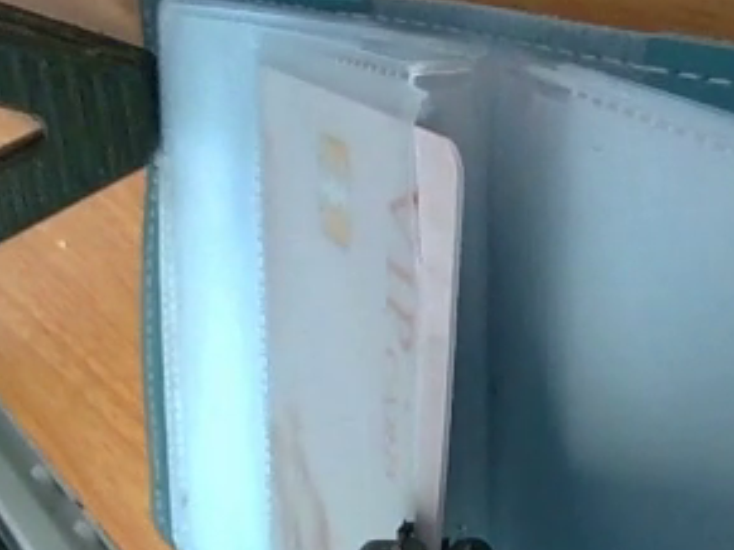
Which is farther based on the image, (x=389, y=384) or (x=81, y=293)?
(x=81, y=293)

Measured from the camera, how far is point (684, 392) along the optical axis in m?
0.086

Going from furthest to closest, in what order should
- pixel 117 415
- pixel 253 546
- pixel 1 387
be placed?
1. pixel 1 387
2. pixel 117 415
3. pixel 253 546

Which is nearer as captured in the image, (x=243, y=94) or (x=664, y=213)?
(x=664, y=213)

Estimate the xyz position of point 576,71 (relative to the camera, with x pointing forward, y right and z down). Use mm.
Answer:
(91, 20, -19)

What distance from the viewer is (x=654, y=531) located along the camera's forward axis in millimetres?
92

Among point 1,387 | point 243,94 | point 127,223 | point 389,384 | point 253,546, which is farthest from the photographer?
point 1,387

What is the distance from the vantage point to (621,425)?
9.2cm

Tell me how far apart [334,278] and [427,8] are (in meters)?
0.032

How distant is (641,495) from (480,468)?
0.020m

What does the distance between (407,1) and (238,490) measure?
0.078m

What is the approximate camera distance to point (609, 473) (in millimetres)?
95

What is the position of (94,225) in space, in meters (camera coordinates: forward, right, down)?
(0.200, -0.054, -0.010)

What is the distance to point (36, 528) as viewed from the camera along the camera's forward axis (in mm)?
285

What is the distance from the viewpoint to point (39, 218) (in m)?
0.147

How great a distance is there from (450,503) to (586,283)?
2.8 centimetres

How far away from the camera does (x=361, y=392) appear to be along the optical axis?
11.3cm

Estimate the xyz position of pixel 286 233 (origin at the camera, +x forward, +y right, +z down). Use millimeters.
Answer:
(123, -10, -5)

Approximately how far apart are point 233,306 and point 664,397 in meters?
0.069

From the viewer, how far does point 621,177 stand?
0.288 feet

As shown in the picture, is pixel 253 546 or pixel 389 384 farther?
pixel 253 546

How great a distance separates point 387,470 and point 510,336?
0.021 meters

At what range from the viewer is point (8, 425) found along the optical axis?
0.319m
